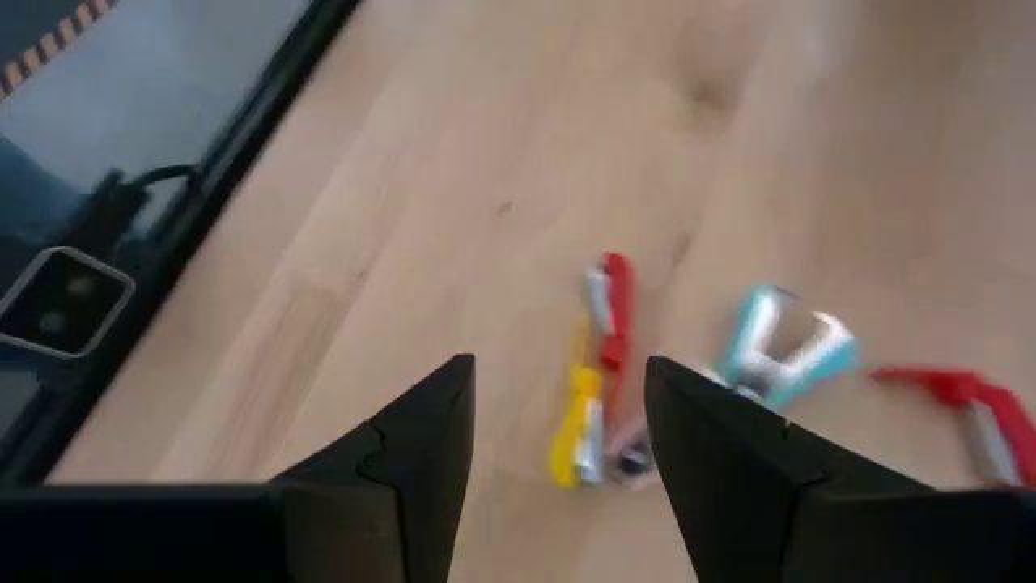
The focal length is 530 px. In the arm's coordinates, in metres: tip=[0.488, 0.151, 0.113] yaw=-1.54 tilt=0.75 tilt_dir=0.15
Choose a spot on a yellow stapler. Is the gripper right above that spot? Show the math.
Yellow stapler: at (577, 431)
Spot straight below the gripper: (572, 442)
Offset right in the image: about 0.003 m
Offset up in the image: about 0.005 m
Image right, in the arm's axes = (cos(yaw), sin(yaw)) = (cos(-1.54), sin(-1.54)) = (0.031, -1.000)
Image up, in the arm's axes = (-sin(yaw), cos(yaw)) = (1.000, 0.031)
Move = offset right * image right + offset up * image up = 0.003 * (0.031, -1.000) + 0.005 * (1.000, 0.031) = (0.005, -0.003) m
Target = tip + move = (0.488, 0.151) + (0.005, -0.003) = (0.493, 0.148) m
Length of the move = sqrt(0.005^2 + (-0.003)^2) = 0.006 m
Lined up (within 0.02 m)? 0.006 < 0.02, so yes
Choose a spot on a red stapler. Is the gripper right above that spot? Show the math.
Red stapler: at (612, 323)
Spot straight below the gripper: (572, 442)
Offset right in the image: about 0.020 m
Offset up in the image: about 0.049 m
Image right, in the arm's axes = (cos(yaw), sin(yaw)) = (cos(-1.54), sin(-1.54)) = (0.031, -1.000)
Image up, in the arm's axes = (-sin(yaw), cos(yaw)) = (1.000, 0.031)
Move = offset right * image right + offset up * image up = 0.020 * (0.031, -1.000) + 0.049 * (1.000, 0.031) = (0.050, -0.018) m
Target = tip + move = (0.488, 0.151) + (0.050, -0.018) = (0.538, 0.133) m
Length of the move = sqrt(0.050^2 + (-0.018)^2) = 0.053 m
Lined up (within 0.02 m)? 0.053 >= 0.02, so no
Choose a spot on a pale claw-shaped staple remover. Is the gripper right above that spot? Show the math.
Pale claw-shaped staple remover: at (789, 376)
Spot straight below the gripper: (572, 442)
Offset right in the image: about 0.088 m
Offset up in the image: about 0.024 m
Image right, in the arm's axes = (cos(yaw), sin(yaw)) = (cos(-1.54), sin(-1.54)) = (0.031, -1.000)
Image up, in the arm's axes = (-sin(yaw), cos(yaw)) = (1.000, 0.031)
Move = offset right * image right + offset up * image up = 0.088 * (0.031, -1.000) + 0.024 * (1.000, 0.031) = (0.027, -0.087) m
Target = tip + move = (0.488, 0.151) + (0.027, -0.087) = (0.515, 0.064) m
Length of the move = sqrt(0.027^2 + (-0.087)^2) = 0.091 m
Lined up (within 0.02 m)? 0.091 >= 0.02, so no
